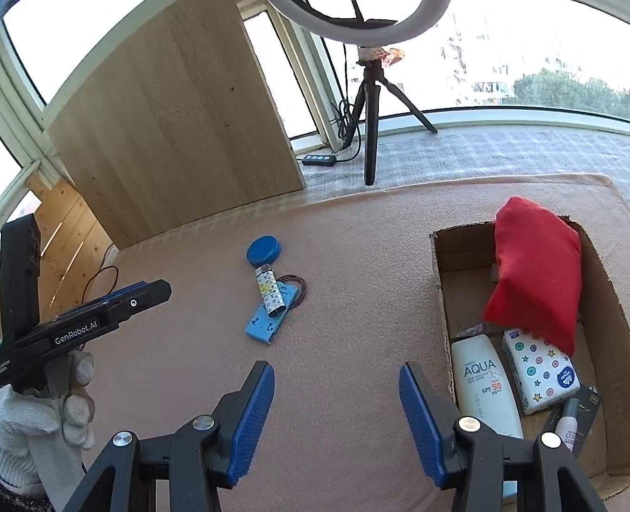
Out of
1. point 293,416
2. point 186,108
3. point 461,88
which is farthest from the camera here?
point 461,88

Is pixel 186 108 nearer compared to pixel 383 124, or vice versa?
pixel 186 108

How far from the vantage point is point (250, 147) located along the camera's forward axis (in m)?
0.444

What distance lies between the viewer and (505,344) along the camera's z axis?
0.671 feet

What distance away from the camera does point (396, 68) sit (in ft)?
1.490

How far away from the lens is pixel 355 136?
0.527 metres

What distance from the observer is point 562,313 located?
6.43 inches

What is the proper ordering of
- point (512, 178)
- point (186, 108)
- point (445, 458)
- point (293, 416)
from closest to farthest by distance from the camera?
point (445, 458) → point (293, 416) → point (512, 178) → point (186, 108)

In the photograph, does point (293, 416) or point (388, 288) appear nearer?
point (293, 416)

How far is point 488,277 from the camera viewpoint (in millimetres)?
266

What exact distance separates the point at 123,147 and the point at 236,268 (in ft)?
1.191

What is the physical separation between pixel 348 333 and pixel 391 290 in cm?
6.6

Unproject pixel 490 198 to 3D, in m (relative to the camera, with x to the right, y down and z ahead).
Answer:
(0.236, -0.087, 0.338)

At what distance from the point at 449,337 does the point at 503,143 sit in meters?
0.389

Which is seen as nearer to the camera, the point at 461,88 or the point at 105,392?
the point at 105,392

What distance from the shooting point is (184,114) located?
0.412 metres

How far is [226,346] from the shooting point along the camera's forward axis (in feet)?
1.101

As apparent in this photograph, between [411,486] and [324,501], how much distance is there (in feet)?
0.261

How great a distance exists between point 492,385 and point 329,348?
0.165 metres

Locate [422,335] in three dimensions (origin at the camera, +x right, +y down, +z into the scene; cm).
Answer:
(10.4, 7.5, 26.1)

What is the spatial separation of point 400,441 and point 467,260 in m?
0.191

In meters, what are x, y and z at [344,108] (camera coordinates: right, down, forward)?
(0.045, -0.253, 0.447)

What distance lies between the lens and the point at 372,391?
24.3 centimetres
